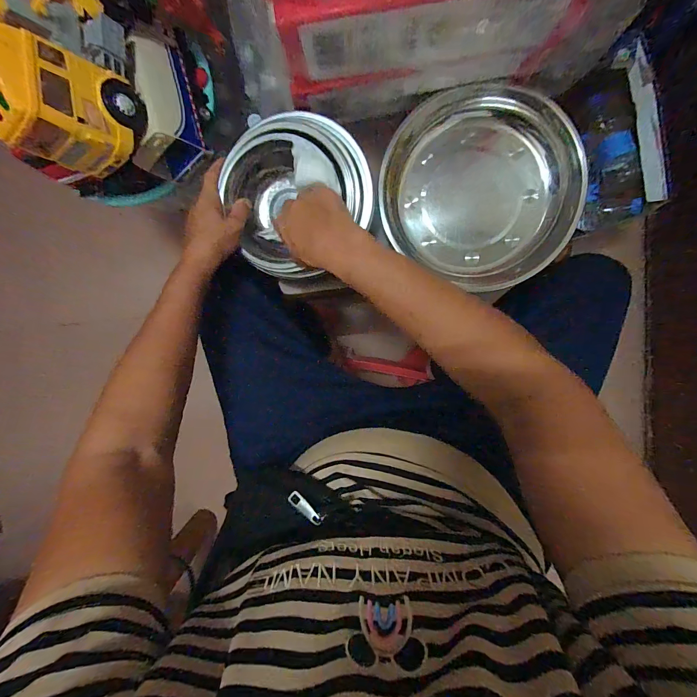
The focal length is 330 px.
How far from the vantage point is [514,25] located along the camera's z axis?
0.36 meters

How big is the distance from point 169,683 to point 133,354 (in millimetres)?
256

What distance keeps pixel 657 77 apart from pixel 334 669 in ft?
3.19

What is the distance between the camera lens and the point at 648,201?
0.67 m

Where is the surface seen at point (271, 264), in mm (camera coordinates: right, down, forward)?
(-100, -110, 433)

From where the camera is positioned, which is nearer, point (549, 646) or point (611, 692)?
point (611, 692)

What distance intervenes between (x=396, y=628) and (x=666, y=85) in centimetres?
93.2

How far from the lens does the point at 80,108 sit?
40.0 centimetres

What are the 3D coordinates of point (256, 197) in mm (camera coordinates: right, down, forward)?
(-119, -195, 431)

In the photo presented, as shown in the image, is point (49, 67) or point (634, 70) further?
point (634, 70)

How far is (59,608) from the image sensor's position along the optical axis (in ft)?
0.59

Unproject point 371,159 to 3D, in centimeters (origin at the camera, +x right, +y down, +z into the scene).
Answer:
(3.5, -28.6, 50.4)

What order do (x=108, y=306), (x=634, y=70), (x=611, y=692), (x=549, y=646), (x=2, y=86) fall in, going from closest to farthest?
(x=611, y=692) < (x=549, y=646) < (x=2, y=86) < (x=634, y=70) < (x=108, y=306)

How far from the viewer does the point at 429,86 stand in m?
0.41

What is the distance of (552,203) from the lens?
464mm

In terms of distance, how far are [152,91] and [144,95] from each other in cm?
1.5

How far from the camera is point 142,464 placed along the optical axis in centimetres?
28.9

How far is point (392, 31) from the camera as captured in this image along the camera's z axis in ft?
1.13

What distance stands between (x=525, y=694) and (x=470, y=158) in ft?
1.84

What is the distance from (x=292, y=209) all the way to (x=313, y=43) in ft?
0.54

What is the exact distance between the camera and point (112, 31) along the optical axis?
426 mm

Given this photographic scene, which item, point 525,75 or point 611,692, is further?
point 525,75

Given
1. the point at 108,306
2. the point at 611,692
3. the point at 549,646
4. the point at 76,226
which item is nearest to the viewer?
the point at 611,692
